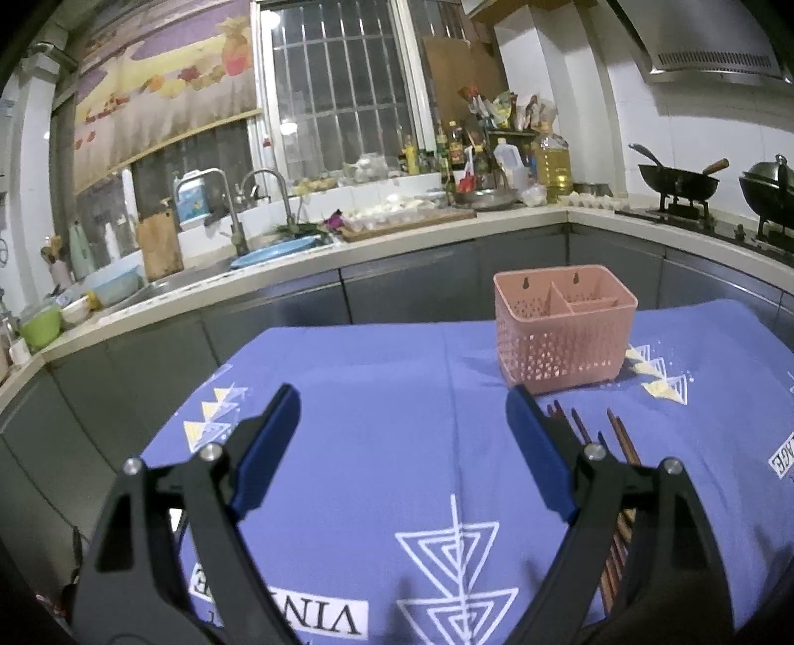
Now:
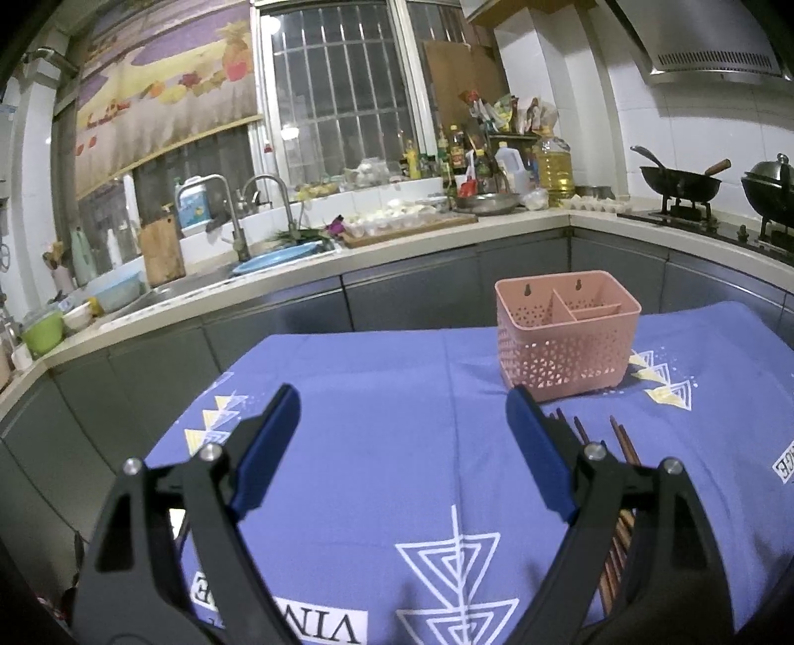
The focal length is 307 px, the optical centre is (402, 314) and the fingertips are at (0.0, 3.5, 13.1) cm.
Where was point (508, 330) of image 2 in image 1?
[506, 322]
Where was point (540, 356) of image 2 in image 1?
[538, 348]
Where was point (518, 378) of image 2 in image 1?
[516, 369]
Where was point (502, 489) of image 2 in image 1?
[502, 478]
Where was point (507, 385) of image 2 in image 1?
[506, 378]
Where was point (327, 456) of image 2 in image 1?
[327, 448]
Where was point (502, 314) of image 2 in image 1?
[501, 306]
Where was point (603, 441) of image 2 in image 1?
[601, 436]
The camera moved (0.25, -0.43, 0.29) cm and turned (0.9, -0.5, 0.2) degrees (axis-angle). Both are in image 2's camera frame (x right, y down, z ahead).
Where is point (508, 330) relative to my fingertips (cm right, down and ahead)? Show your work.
Same point in image 1: (506, 322)
Lens distortion: small
With the camera's turn undone = (506, 322) rotated by (-0.9, 0.5, -0.2) degrees = (509, 326)
Parallax in y = 326 - 330 = -4 px, too small to triangulate
Depth by eye ≈ 30.9 cm
Right of the camera ≈ 11.1 cm
Down from the camera ≈ 1.6 cm
Offset = (right, down, depth) - fingertips = (11.1, 1.6, 30.9) - (0.0, 3.5, 13.1) = (11.1, -1.9, 17.8) cm
Between the fingers? no
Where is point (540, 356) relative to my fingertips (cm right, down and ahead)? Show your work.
Same point in image 1: (538, 348)
Lens distortion: small
With the camera's turn undone = (538, 348) rotated by (-0.9, 0.5, -0.2) degrees = (542, 353)
Parallax in y = 353 - 356 = -3 px, too small to triangulate
Depth by eye ≈ 29.6 cm
Right of the camera ≈ 14.3 cm
Down from the camera ≈ 4.4 cm
Offset = (right, down, depth) - fingertips = (14.3, 4.4, 29.6) - (0.0, 3.5, 13.1) = (14.3, 0.9, 16.5) cm
Between the fingers? no
